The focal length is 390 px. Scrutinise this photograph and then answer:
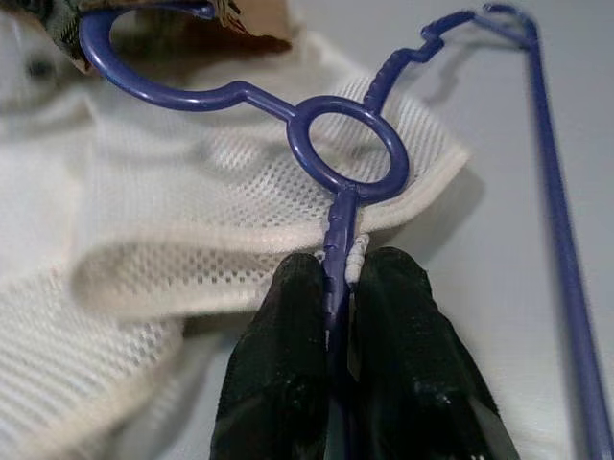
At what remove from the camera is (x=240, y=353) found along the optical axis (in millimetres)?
67

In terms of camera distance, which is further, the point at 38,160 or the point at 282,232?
the point at 38,160

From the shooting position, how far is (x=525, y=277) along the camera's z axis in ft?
0.384

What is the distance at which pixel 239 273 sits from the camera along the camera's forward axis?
10.0 centimetres

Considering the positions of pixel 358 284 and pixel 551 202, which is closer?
pixel 358 284

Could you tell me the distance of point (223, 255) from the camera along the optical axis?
10.0 centimetres

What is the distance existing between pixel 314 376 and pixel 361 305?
0.021 m

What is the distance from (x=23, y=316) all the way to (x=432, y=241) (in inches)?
4.55

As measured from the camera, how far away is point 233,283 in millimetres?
98

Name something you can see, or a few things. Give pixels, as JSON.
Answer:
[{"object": "purple hanger", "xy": [345, 159]}]

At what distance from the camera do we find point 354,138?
0.135 m

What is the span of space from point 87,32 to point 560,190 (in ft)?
0.548

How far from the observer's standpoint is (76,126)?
0.506 ft

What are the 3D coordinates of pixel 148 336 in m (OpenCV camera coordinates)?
(-0.036, 0.026, 0.089)

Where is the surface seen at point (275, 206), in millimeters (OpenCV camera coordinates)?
(-9, -6, 116)

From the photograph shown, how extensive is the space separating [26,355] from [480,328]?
115 millimetres

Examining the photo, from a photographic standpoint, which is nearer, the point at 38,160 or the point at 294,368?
the point at 294,368

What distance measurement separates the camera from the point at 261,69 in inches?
7.51
